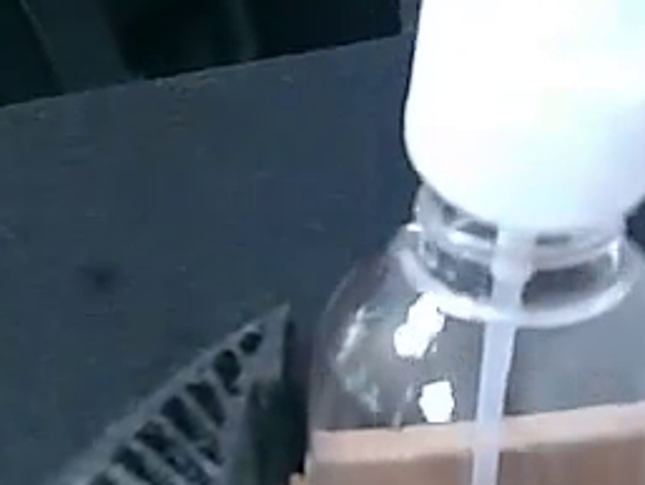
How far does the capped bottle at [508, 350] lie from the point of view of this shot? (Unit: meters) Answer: Approximately 0.109 m.
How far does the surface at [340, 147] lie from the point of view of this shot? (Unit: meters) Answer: Approximately 0.256 m.
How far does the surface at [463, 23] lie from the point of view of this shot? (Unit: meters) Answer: Approximately 0.095 m.
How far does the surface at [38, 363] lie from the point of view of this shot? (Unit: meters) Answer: Approximately 0.240 m.
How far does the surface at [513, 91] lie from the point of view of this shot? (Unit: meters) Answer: Approximately 0.094 m.
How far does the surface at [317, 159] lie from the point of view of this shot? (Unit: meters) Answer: Approximately 0.255 m.
